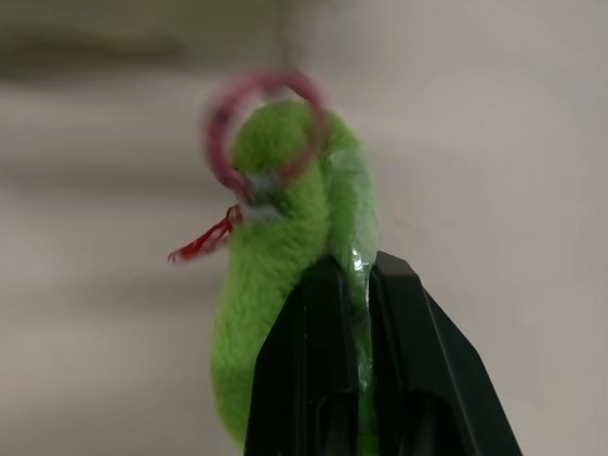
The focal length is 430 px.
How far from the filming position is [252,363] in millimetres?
86

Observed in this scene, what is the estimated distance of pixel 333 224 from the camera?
0.087 meters

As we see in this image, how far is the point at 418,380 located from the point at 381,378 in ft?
0.034

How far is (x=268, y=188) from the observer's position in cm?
8.8

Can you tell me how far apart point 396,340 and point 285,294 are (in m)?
0.027

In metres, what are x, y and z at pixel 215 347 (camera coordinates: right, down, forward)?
(-0.019, 0.025, 0.092)

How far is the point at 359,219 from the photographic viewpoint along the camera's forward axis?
87 mm

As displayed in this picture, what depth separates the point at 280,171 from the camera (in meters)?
0.088

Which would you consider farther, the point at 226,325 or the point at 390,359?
the point at 226,325

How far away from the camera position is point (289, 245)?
0.284ft

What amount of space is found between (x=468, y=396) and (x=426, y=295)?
1.8 centimetres

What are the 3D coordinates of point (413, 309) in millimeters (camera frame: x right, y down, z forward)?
(18, 14, 71)

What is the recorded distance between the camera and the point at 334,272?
0.080 m

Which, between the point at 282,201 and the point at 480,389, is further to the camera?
the point at 282,201

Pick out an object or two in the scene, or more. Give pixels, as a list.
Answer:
- green plush keychain [291, 285]

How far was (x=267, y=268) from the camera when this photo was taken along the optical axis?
0.287ft

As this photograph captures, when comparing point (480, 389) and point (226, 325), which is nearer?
point (480, 389)

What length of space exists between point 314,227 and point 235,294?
0.072 feet
